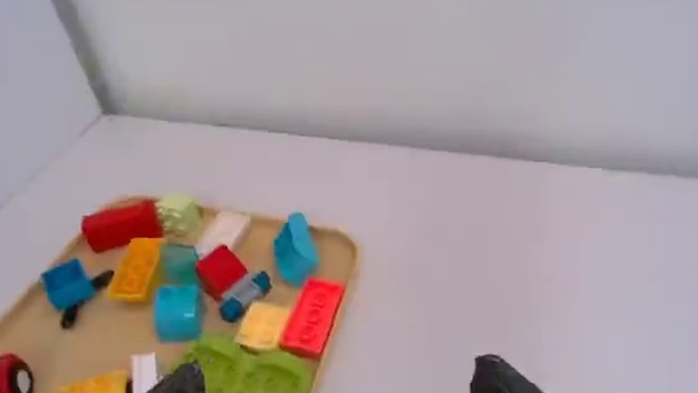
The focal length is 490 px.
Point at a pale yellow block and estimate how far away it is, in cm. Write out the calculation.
Position in the image: (263, 326)
Edges: (243, 319), (282, 332)
Span in pixels = √((282 − 243)² + (332 − 319)²) = 41 px
True span ≈ 3.2 cm
Distance from the camera = focal length × true span / span in pixels = 490 × 3.2 / 41 = 38.2 cm
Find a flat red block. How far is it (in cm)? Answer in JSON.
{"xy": [312, 316], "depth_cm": 38.0}
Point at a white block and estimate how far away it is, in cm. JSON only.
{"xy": [141, 372], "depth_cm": 31.8}
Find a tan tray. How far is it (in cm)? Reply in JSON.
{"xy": [98, 339], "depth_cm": 38.6}
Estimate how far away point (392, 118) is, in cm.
56.9
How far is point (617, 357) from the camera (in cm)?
35.4
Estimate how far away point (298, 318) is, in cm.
37.7
